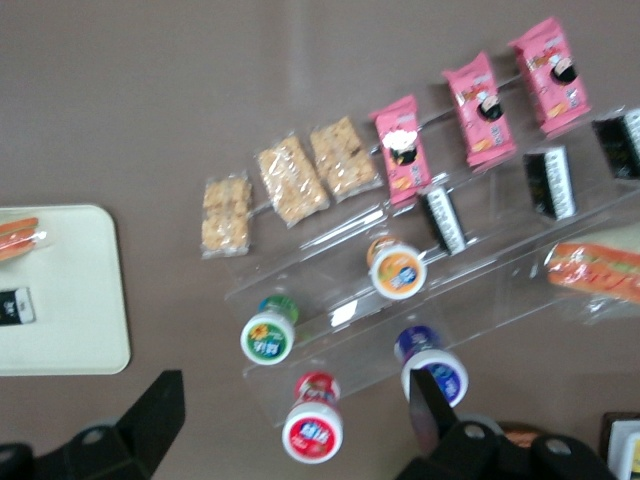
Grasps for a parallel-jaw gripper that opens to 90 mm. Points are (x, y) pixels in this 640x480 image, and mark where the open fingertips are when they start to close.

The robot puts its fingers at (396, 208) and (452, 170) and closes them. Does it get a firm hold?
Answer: Yes

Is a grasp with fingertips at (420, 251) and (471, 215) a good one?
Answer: No

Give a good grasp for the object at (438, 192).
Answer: [[417, 227], [459, 208]]

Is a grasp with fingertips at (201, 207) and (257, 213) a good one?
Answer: Yes

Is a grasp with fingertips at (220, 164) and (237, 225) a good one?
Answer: No

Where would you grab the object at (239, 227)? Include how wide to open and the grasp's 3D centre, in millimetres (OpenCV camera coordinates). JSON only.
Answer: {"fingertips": [[199, 217], [259, 215]], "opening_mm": 86, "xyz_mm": [-134, -34, 542]}

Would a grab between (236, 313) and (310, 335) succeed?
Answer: Yes

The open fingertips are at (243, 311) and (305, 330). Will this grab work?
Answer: Yes

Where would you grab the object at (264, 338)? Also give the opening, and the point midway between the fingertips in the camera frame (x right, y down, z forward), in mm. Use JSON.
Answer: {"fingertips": [[235, 319], [309, 335]], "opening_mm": 87, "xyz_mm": [-59, 99, 441]}

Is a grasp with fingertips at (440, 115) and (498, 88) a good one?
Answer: Yes

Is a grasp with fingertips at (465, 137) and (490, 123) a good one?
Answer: No

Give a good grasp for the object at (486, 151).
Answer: [[441, 127], [507, 107]]

